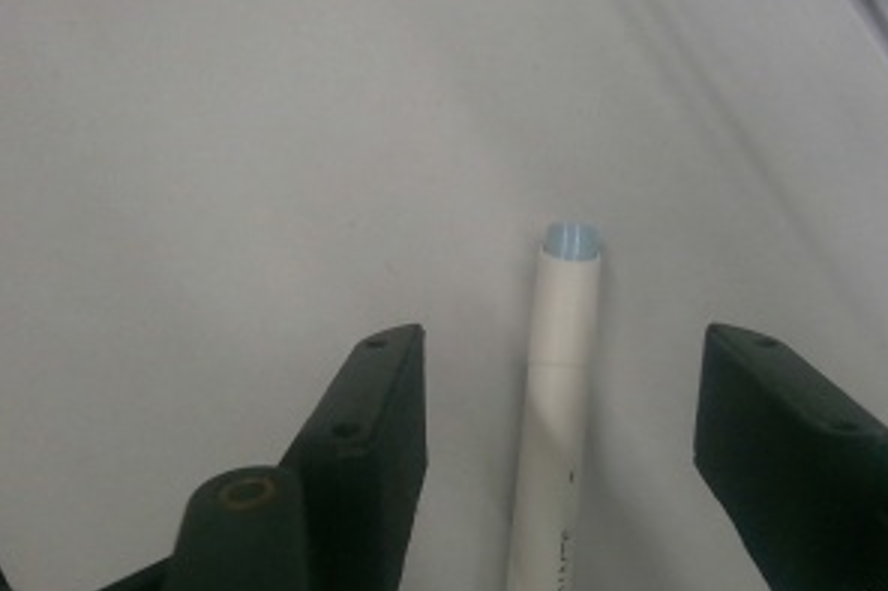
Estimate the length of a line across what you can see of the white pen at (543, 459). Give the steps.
True size ~ 1.2 cm
Endpoints: (519, 457), (579, 462)
Size in the image = sqrt((579 - 519)**2 + (462 - 457)**2) = 60 px
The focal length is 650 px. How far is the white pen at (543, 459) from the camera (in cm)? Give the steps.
Depth = focal length * true size / size in the image = 650 * 1.2 / 60 = 13.0 cm
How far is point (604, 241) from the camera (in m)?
0.141
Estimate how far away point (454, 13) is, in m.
0.147
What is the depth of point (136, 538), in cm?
13.4
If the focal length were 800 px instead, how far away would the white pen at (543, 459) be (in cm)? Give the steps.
Depth = focal length * true size / size in the image = 800 * 1.2 / 60 = 16.0 cm
